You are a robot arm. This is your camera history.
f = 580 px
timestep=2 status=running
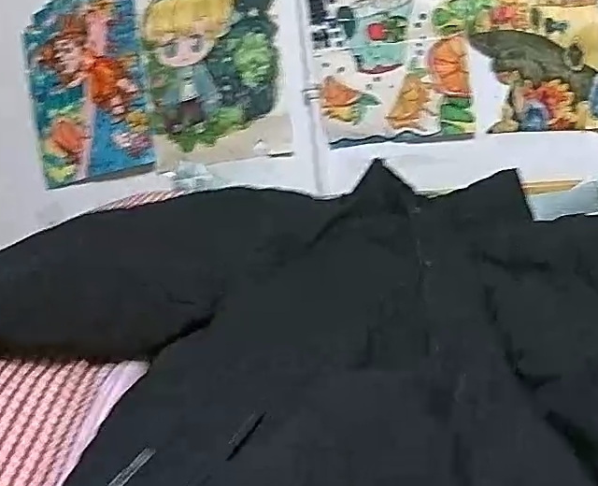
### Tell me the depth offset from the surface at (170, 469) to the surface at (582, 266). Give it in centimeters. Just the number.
26.9

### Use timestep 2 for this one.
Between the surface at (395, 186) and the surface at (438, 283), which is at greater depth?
surface at (395, 186)

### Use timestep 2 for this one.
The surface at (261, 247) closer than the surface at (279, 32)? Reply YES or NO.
YES.

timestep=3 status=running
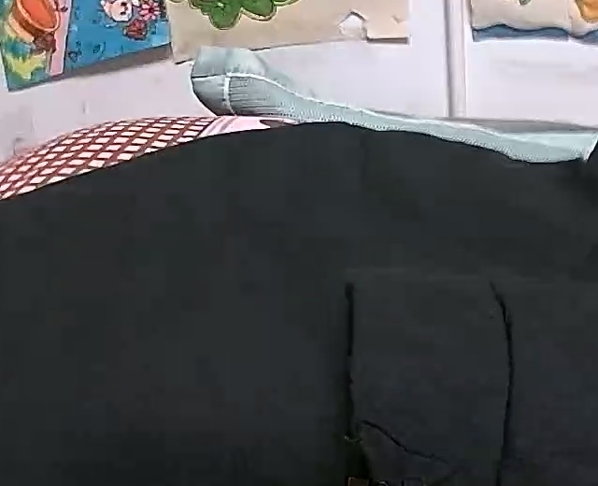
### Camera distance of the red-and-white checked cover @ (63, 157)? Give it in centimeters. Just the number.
26.5

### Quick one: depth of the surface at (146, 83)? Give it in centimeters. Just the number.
63.6

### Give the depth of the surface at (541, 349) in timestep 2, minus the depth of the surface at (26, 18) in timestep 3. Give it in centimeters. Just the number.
-22.3

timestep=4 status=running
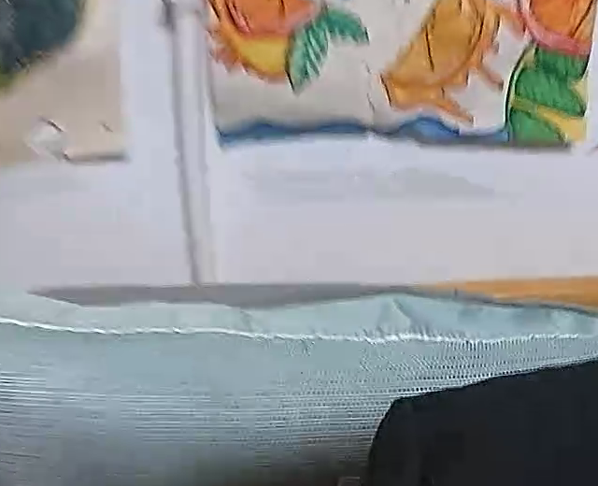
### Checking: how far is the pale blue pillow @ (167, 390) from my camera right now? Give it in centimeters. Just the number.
29.2

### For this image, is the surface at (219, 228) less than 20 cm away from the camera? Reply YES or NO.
NO.

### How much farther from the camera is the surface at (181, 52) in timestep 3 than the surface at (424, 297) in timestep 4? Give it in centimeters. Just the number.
26.1

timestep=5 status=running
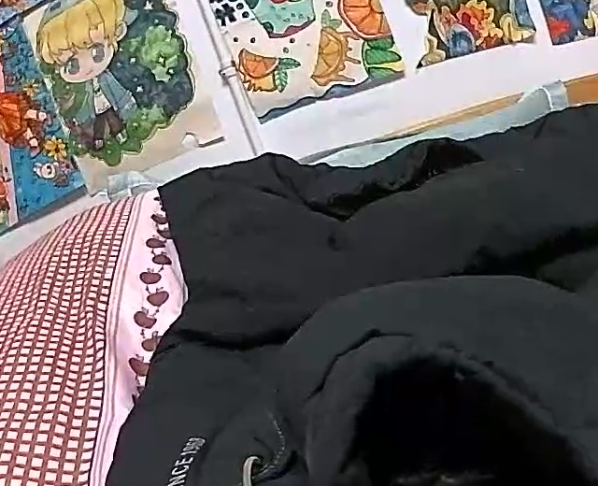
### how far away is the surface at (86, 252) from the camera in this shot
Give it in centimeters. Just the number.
51.5

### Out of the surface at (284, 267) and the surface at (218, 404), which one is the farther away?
surface at (284, 267)

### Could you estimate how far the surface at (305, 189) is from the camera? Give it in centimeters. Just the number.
57.7

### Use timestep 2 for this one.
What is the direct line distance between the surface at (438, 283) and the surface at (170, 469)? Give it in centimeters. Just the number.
35.9

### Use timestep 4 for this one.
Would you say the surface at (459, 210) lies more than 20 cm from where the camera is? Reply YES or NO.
YES.

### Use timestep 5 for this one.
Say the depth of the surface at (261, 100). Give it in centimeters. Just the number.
95.2

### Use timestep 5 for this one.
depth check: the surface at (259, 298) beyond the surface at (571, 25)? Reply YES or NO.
NO.

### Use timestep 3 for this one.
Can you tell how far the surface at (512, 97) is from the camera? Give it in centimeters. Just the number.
56.2

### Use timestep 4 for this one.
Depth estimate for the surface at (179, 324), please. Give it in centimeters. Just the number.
31.0

